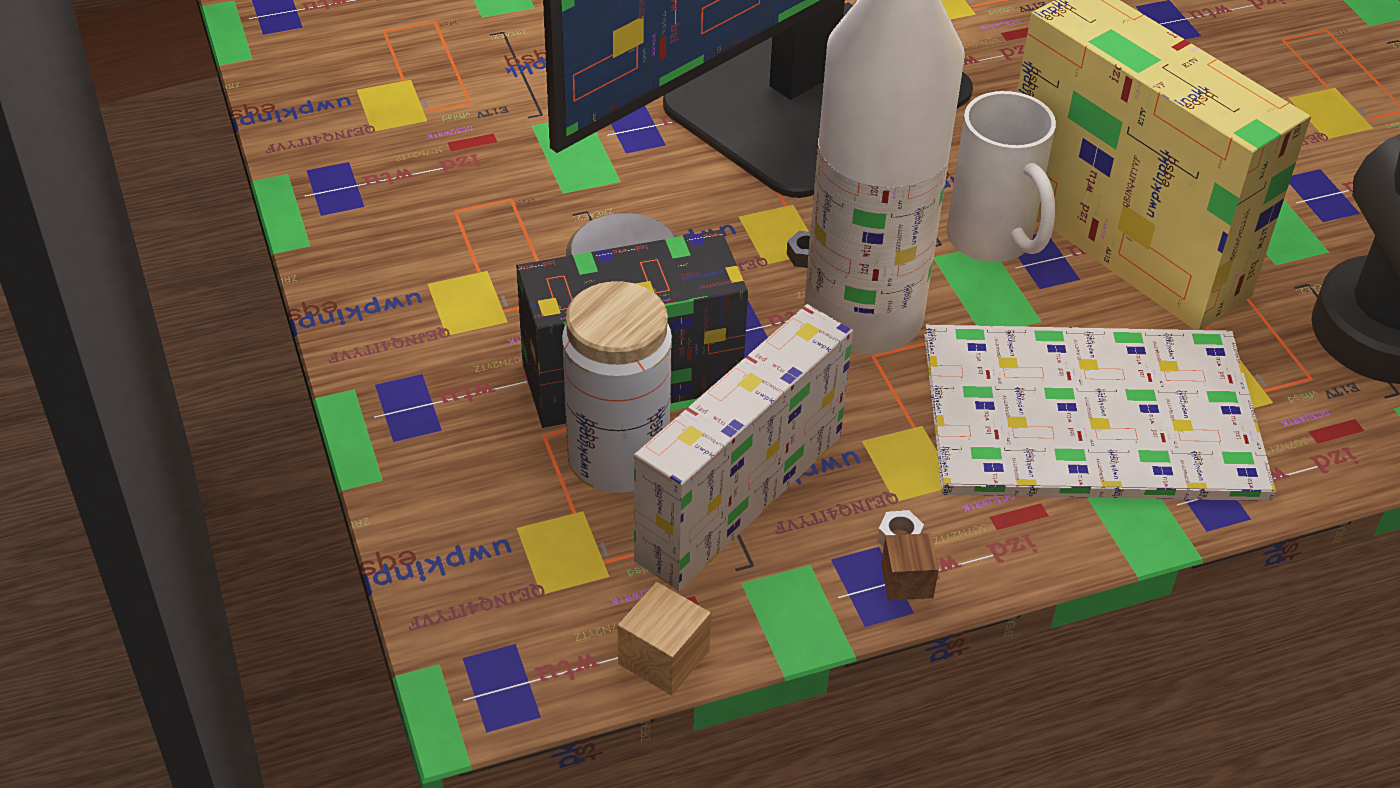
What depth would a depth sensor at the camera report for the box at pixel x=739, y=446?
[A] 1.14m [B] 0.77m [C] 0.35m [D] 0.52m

A

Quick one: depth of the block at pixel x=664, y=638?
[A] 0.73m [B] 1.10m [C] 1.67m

B

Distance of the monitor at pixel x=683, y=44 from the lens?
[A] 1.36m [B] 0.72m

A

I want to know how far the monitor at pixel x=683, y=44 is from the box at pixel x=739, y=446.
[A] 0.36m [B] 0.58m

A

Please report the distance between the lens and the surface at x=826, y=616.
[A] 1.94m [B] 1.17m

B

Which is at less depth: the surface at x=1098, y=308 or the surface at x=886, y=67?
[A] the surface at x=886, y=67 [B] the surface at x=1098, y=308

A

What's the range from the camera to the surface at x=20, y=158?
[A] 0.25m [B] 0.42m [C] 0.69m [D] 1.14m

C

